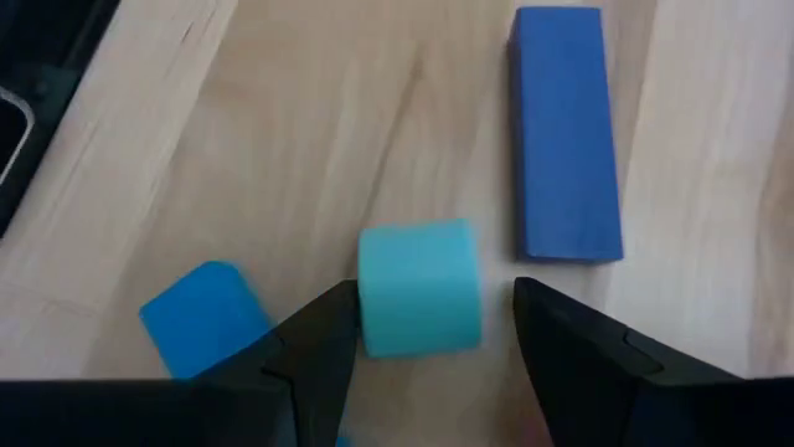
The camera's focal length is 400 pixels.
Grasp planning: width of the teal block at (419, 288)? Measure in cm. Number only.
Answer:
2.9
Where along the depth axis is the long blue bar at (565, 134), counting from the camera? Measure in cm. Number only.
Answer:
10.8
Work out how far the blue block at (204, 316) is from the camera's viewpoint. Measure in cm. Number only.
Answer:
10.2
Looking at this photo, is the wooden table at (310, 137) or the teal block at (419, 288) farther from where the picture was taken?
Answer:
wooden table
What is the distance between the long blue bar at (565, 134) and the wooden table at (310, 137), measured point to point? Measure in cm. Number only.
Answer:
7.5
